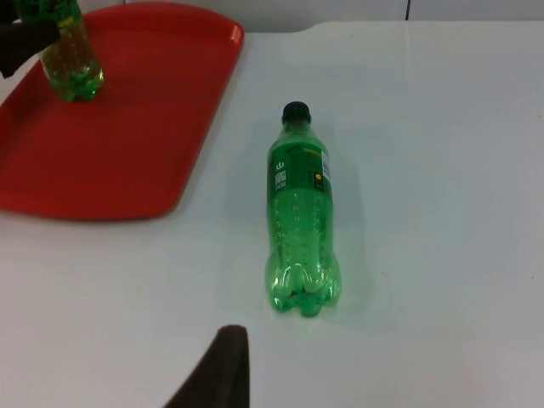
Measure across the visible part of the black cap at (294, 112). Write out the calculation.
Real size ≈ 2.7 cm
Edges: (283, 112), (308, 112)
Apparent size = 308 - 283 = 25 px
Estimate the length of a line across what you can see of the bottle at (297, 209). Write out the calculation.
Real size ≈ 5.8 cm
Edges: (267, 209), (332, 209)
Apparent size = 332 - 267 = 65 px
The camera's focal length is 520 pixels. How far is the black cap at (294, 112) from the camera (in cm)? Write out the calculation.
Distance = focal length * real size / apparent size = 520 * 2.7 / 25 = 56.2 cm
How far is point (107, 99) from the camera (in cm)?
64.4
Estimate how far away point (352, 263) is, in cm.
46.8
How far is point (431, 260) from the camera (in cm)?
46.3
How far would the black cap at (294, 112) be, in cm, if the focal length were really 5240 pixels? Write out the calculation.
Distance = focal length * real size / apparent size = 5240 * 2.7 / 25 = 565.9 cm
